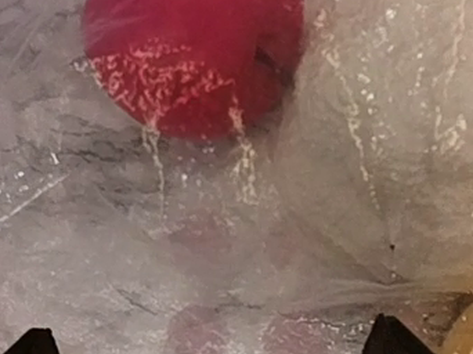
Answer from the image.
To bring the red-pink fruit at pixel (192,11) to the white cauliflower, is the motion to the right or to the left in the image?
Right
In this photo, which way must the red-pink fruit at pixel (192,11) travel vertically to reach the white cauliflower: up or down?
Down
